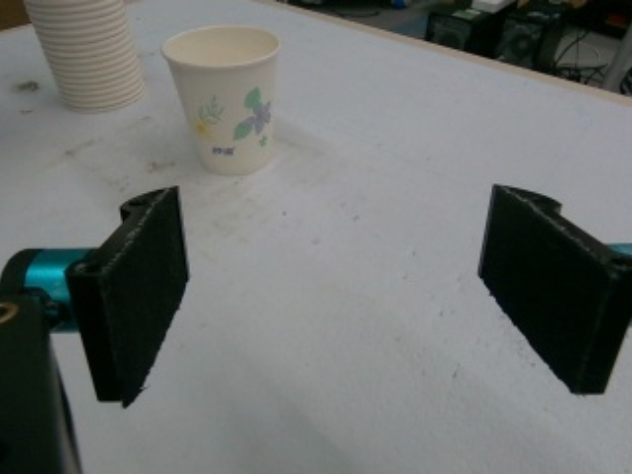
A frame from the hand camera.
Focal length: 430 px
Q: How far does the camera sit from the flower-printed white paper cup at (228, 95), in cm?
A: about 25.1 cm
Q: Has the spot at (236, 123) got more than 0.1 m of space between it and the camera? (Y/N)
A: Y
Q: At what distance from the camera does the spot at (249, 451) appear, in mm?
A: about 166 mm
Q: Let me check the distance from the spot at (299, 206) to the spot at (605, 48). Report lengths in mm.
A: about 2548 mm
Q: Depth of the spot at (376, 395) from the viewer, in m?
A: about 0.183 m
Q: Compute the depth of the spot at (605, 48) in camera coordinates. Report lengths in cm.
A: about 216.5 cm
